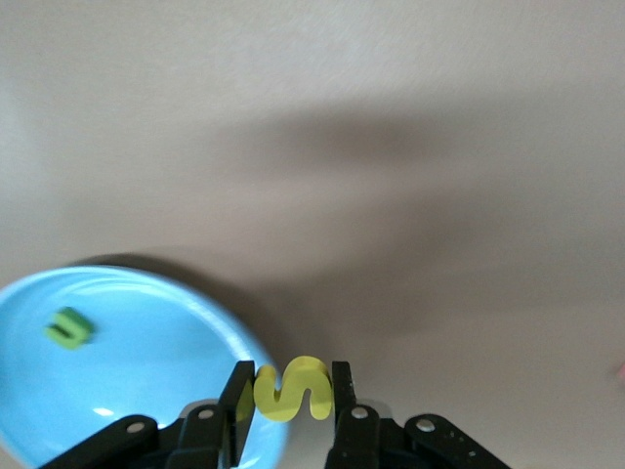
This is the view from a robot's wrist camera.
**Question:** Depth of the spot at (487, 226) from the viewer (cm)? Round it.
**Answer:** 20

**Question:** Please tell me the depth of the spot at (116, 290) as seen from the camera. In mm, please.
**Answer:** 223

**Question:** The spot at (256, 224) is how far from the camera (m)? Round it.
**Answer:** 0.21

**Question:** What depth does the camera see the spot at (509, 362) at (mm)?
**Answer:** 230

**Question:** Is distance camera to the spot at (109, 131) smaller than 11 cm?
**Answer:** No.

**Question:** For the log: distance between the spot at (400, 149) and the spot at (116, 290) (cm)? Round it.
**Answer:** 18

